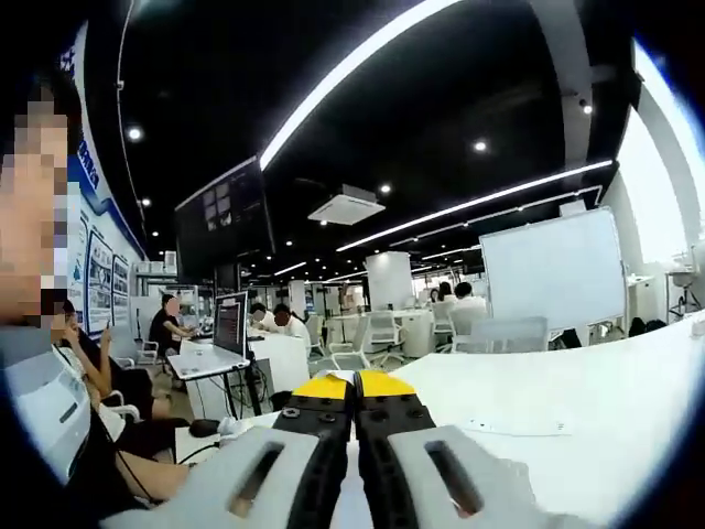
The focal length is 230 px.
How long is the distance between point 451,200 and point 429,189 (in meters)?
0.676

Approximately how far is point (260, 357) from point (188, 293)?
2.925 meters

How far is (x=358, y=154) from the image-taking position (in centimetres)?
277.8

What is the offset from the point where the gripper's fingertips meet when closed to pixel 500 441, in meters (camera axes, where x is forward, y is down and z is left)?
(0.169, 0.297, -0.287)

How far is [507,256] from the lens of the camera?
107.2 cm

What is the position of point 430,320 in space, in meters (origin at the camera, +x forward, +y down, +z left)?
(3.601, 0.863, -1.258)

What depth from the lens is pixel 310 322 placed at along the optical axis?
2974mm

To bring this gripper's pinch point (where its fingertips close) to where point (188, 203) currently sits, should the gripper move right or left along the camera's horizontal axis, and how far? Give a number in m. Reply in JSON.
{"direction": "left", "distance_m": 0.754}

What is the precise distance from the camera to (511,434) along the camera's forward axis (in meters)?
0.302

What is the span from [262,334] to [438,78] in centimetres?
332.1

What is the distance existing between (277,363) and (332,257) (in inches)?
143.56

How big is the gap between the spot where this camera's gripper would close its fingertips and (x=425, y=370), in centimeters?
89.0

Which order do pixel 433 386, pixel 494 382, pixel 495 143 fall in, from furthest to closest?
pixel 495 143 > pixel 433 386 > pixel 494 382

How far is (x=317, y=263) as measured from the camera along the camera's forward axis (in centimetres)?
548.9

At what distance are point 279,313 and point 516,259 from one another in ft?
8.264

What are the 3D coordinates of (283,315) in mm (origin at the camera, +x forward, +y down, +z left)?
(2691, 585, 846)

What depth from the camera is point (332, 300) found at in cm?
535.1

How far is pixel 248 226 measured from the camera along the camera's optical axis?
724mm

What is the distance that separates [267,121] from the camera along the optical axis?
6.521ft

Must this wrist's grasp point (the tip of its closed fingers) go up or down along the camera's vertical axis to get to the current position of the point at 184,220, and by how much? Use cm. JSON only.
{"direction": "up", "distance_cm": 27.2}

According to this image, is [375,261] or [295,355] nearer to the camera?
[295,355]

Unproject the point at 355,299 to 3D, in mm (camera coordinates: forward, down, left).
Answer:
(5367, 735, -43)

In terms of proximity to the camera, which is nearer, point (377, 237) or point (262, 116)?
point (262, 116)

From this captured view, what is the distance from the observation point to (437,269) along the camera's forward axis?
5.213 meters

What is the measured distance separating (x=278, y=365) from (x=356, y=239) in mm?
3615

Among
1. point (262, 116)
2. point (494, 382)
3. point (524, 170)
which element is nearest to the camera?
point (494, 382)

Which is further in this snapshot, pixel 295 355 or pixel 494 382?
pixel 295 355
